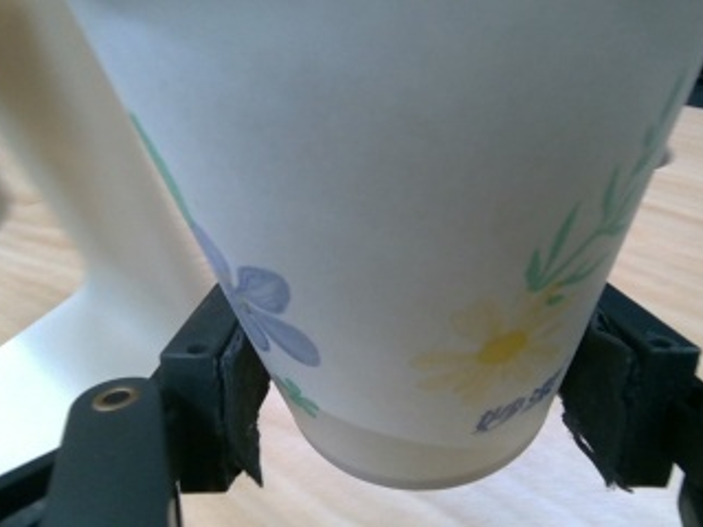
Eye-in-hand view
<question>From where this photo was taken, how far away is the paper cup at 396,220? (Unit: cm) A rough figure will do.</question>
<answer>4 centimetres</answer>
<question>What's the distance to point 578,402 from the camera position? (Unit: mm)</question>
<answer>83 millimetres</answer>
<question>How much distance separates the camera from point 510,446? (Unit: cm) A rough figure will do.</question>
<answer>8 centimetres</answer>
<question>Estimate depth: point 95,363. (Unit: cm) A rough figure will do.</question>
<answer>22 centimetres</answer>
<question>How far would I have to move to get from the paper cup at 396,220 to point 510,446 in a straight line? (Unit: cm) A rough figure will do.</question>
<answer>5 centimetres</answer>
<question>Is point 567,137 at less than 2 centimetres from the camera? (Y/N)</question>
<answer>N</answer>
